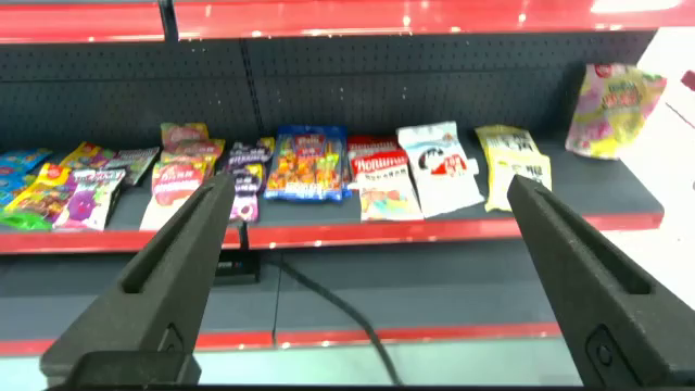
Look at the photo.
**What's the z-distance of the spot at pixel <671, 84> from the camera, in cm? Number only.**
77.6

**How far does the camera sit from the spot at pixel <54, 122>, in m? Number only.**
0.833

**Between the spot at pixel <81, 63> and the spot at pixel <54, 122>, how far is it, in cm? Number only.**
19.2

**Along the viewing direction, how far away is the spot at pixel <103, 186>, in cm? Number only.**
74.6

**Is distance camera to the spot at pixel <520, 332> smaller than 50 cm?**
no

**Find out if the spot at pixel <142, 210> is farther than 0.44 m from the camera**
yes

